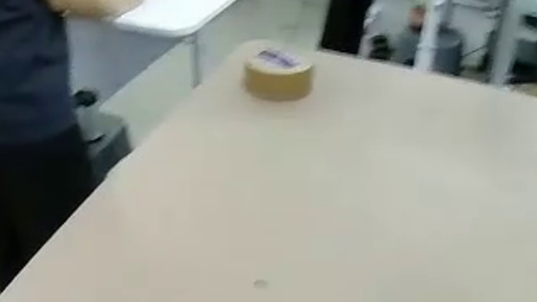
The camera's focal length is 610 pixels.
grip width for the tape roll at (278, 75): 10.3 centimetres.
